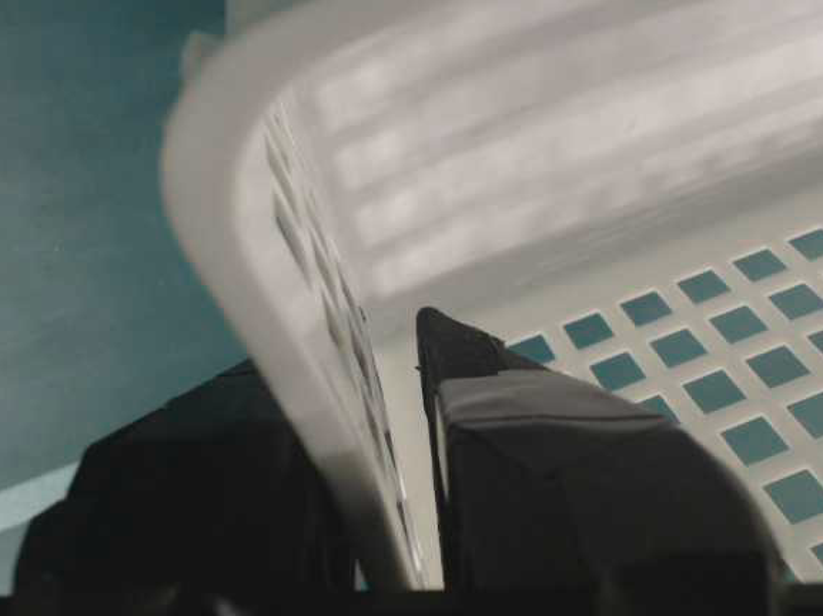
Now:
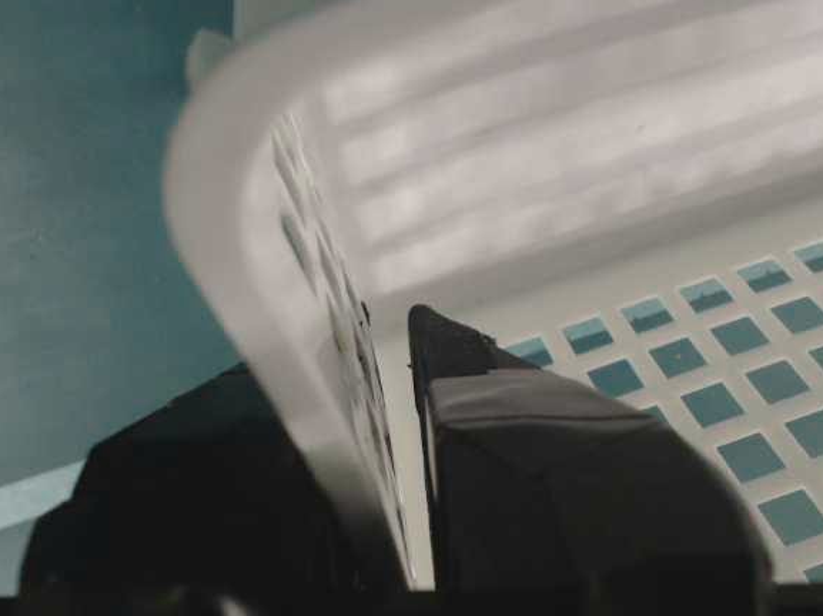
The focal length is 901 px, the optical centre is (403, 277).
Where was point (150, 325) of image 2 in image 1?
[154, 327]
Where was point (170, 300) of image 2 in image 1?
[172, 302]
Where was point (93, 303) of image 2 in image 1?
[98, 307]
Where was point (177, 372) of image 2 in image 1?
[181, 372]
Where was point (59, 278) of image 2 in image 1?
[65, 285]
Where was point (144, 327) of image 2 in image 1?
[148, 329]
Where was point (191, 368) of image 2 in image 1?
[195, 367]
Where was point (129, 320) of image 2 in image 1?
[133, 323]
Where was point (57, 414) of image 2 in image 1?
[67, 416]
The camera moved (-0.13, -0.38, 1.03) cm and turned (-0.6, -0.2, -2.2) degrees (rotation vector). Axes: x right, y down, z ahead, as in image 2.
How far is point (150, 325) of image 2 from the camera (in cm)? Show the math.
Same point in image 1: (154, 327)
Lens distortion: small
With the camera's turn undone = (154, 327) rotated by (0.6, 0.2, 2.2) degrees = (156, 308)
Shift in y = 308 - 325 = -17 px
Pixels from centre = 308 - 277 = 31 px
Depth = (focal length * move down - pixels from centre * move ahead) / shift = (901 * (-0.38) - 31 * 1.03) / (-17) = (-342.38 - 31.93) / (-17) = -374.31 / (-17) = 22.0 cm
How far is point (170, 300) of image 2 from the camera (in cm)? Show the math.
Same point in image 1: (172, 302)
Lens distortion: small
With the camera's turn undone = (172, 302) rotated by (0.6, 0.2, 2.2) degrees = (175, 284)
Shift in y = 284 - 300 = -16 px
Pixels from centre = 284 - 277 = 7 px
Depth = (focal length * move down - pixels from centre * move ahead) / shift = (901 * (-0.38) - 7 * 1.03) / (-16) = (-342.38 - 7.21) / (-16) = -349.59 / (-16) = 21.8 cm
